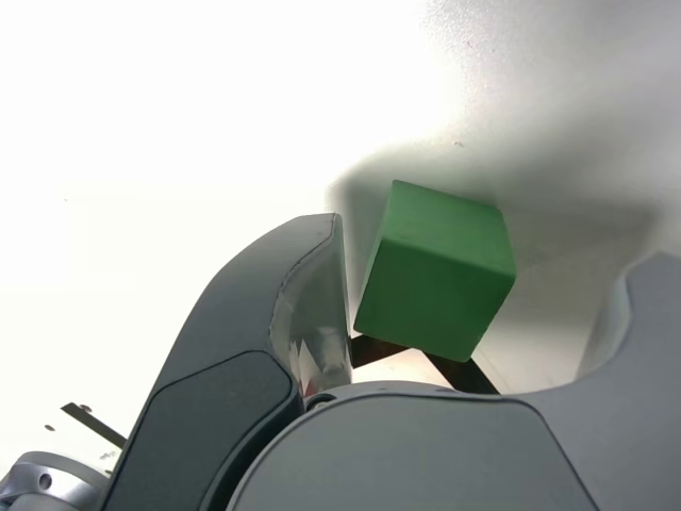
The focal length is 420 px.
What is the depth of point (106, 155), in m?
0.168
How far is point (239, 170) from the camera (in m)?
0.160
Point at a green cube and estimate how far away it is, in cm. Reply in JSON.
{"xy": [441, 272], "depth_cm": 11.2}
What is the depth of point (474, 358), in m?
0.193
